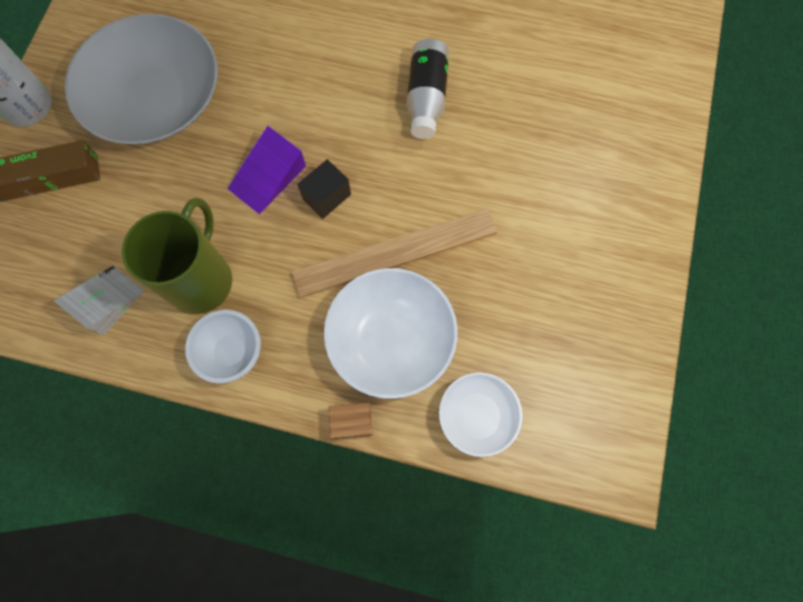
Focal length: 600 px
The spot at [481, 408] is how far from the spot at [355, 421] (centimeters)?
14.2

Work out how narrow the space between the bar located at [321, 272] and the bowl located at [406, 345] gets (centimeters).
2.4

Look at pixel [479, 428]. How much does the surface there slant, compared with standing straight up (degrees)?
90

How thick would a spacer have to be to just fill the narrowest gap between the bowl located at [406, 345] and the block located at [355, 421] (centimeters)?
1.2

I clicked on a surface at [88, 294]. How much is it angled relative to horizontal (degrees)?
29

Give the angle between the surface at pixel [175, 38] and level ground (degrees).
46

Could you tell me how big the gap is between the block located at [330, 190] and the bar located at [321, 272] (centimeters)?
5.6

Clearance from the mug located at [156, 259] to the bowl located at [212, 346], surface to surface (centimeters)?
1.4

